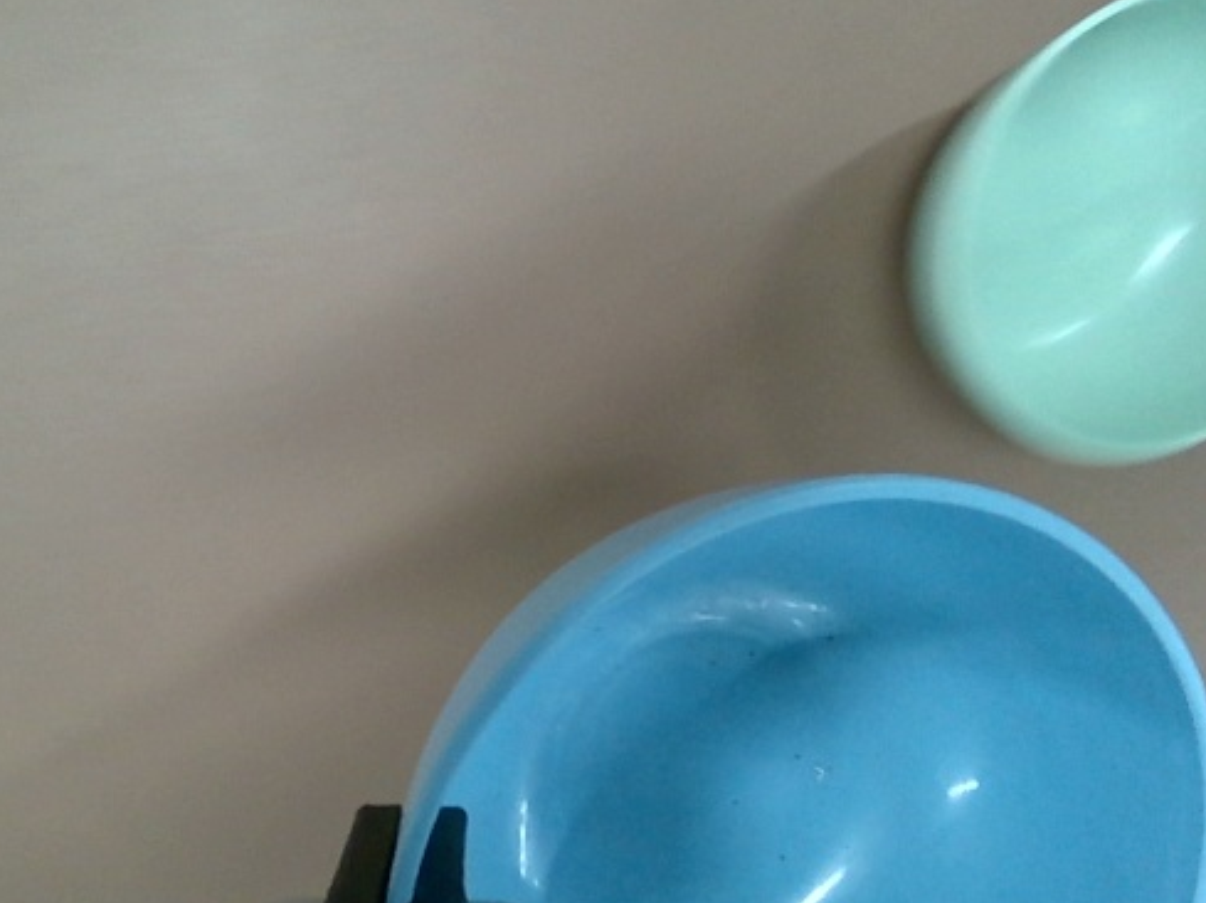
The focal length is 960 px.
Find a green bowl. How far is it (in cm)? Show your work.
Position in the image: (1101, 220)
Edges: (1077, 25), (1077, 460)
Size in pixels = 460 - 25 = 435 px
Physical size: about 12.5 cm
Distance from the camera = focal length * physical size / size in pixels = 960 * 12.5 / 435 = 27.6 cm
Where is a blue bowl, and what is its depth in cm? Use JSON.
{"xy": [857, 790], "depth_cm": 18.6}
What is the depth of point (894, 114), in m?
0.303
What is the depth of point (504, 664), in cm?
14.1
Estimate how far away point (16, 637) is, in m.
0.329
